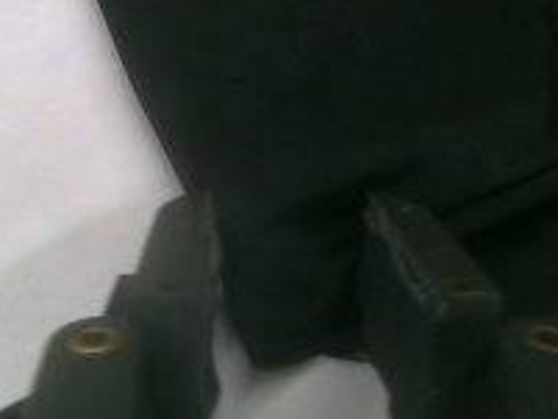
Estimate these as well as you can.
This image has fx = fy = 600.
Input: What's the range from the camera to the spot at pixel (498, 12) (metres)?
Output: 0.152 metres
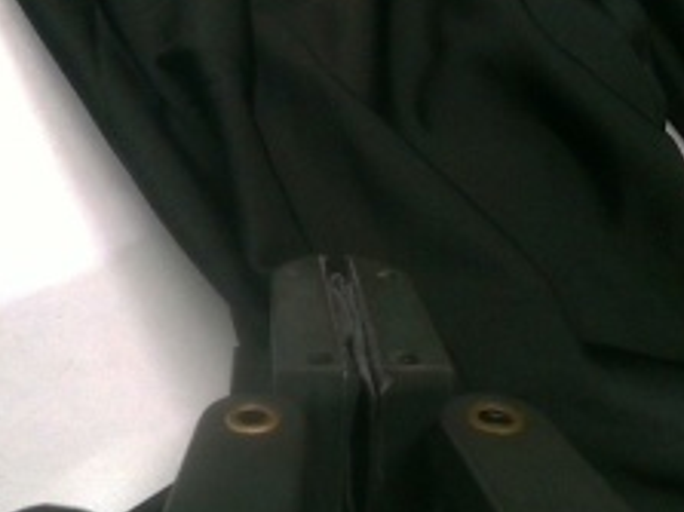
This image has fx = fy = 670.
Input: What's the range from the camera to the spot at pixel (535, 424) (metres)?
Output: 0.073 metres
